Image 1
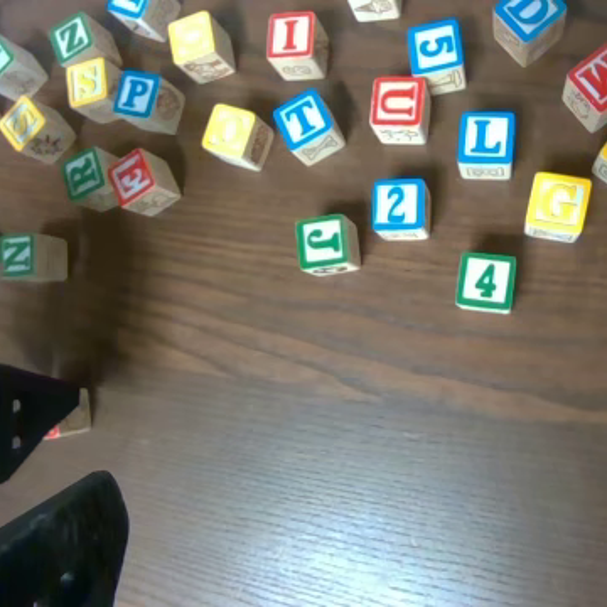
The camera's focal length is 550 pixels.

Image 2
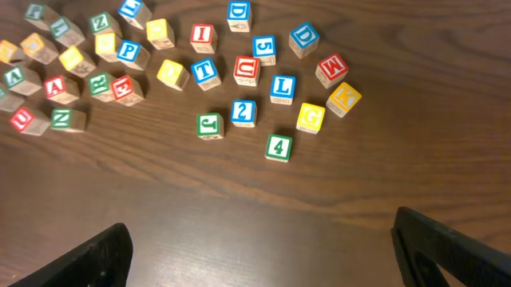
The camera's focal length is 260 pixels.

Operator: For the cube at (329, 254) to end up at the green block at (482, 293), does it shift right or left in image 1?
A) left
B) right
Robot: B
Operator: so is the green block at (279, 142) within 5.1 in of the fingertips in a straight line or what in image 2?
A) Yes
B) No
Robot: B
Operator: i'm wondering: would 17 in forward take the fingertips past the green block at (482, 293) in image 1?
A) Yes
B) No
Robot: A
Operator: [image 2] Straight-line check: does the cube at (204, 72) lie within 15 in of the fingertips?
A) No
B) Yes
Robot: B
